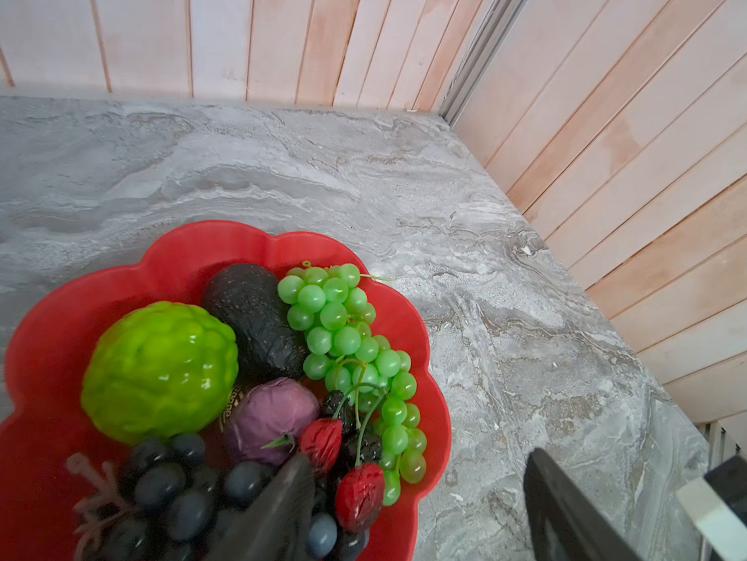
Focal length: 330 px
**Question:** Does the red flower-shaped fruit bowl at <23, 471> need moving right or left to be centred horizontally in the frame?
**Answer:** Right.

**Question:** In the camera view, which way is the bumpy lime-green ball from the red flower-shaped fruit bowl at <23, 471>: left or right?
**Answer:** Right.

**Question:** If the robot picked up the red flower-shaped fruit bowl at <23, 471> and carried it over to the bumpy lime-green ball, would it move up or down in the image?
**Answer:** Up.

